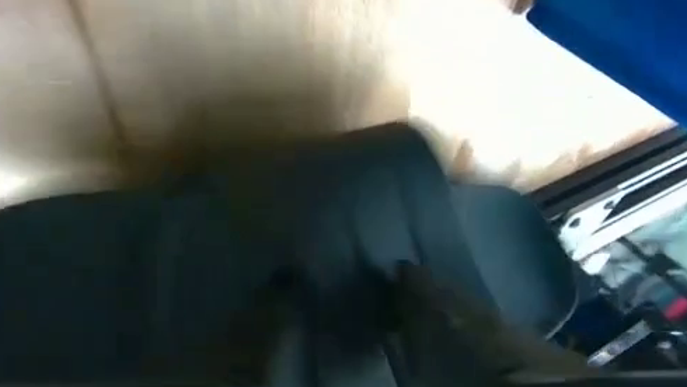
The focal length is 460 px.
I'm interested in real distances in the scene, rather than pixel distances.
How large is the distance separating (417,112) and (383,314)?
0.084m

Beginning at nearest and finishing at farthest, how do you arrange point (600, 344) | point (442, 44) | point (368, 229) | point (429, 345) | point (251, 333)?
point (251, 333) < point (429, 345) < point (368, 229) < point (442, 44) < point (600, 344)

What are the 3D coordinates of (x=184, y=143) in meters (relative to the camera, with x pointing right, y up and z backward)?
(-0.043, 0.013, -0.122)

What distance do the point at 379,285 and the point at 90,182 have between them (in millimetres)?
79

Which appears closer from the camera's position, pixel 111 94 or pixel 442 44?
pixel 111 94

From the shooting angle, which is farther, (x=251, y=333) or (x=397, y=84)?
(x=397, y=84)

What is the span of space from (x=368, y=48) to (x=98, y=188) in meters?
0.084

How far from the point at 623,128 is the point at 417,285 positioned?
239mm

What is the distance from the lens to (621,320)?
250 mm

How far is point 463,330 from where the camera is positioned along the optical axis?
0.252 feet

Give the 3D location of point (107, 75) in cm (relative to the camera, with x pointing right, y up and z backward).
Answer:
(-5.2, 2.6, -9.7)

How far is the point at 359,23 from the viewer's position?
12.6 cm

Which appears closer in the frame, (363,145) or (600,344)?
(363,145)

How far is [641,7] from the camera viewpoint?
137 mm

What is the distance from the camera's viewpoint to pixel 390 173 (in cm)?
12.2

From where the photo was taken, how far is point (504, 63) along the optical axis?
0.173m

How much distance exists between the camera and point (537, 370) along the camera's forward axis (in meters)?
0.062

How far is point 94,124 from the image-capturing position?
4.07 inches

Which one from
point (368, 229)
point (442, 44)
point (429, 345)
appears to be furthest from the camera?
point (442, 44)

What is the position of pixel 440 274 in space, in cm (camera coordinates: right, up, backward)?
(2.4, -2.0, -11.7)

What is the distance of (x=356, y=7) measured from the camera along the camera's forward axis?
122 mm

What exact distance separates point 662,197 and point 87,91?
0.421 metres
